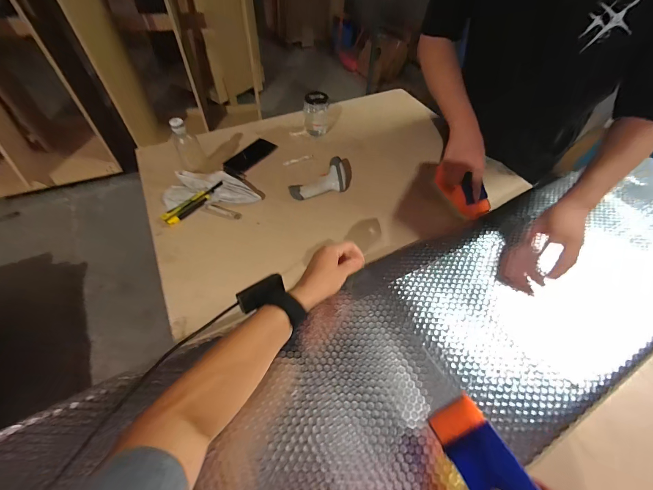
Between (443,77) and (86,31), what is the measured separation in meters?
1.650

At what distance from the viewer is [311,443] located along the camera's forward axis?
0.389 m

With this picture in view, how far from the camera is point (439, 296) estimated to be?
1.717 ft

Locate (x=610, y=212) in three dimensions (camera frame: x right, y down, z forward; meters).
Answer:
(0.659, -0.075, 0.668)

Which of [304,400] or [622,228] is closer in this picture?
[304,400]

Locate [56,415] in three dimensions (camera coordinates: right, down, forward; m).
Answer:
(-0.382, 0.241, 0.407)

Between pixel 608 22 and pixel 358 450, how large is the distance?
2.786ft

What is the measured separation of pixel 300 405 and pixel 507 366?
32.8cm

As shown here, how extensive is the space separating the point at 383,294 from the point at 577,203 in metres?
0.392

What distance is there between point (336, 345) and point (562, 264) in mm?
435

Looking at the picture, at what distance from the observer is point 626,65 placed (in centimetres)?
61.0

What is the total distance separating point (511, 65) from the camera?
0.754m

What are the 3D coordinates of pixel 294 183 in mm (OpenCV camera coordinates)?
(-91, -177, 831)

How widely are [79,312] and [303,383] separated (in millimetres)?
1616

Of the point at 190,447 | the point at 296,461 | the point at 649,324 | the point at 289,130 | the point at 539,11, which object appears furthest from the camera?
the point at 289,130

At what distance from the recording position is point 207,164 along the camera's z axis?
0.817 m

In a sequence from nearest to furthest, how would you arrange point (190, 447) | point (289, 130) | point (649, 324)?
point (190, 447) → point (649, 324) → point (289, 130)

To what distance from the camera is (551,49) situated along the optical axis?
684 millimetres

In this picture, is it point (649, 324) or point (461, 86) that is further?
point (461, 86)

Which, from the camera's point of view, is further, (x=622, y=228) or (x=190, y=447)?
(x=622, y=228)

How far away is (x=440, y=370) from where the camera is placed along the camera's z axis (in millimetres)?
449

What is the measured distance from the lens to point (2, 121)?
5.384 ft

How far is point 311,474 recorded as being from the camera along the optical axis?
14.60 inches
